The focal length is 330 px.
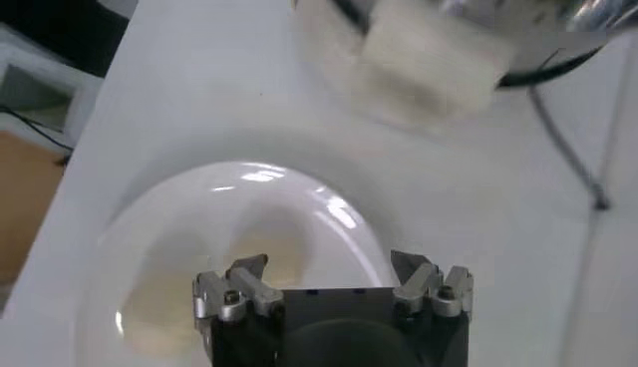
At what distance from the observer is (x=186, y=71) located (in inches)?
14.26

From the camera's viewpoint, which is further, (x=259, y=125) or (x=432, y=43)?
(x=259, y=125)

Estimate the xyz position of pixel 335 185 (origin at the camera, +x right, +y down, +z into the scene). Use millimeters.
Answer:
(14, -2, 372)

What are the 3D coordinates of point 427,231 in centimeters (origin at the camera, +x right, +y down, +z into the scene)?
(12.0, 5.1, 38.0)

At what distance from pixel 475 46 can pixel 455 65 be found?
0.050ft

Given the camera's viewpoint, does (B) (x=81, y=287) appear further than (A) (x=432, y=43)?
Yes

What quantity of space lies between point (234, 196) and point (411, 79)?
0.719ft

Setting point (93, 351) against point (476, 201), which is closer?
point (93, 351)

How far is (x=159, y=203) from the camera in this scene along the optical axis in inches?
12.86

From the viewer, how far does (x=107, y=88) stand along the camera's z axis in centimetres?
35.1

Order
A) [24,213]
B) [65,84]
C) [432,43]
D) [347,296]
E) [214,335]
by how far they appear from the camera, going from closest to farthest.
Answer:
[214,335]
[347,296]
[432,43]
[65,84]
[24,213]

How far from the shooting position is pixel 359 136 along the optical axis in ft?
1.25

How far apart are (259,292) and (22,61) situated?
3.400 ft

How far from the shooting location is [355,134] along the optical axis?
380mm

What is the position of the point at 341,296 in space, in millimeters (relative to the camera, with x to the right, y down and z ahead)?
(9, 51, 155)

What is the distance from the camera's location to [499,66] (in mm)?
191

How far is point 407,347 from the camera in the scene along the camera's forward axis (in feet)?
0.40

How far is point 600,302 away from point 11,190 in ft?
4.71

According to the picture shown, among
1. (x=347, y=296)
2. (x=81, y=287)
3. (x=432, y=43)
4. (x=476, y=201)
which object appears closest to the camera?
(x=347, y=296)

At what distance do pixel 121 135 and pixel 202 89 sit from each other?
98mm

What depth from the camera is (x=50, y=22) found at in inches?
28.68

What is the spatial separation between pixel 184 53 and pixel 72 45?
0.64 meters

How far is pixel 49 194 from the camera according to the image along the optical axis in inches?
40.08
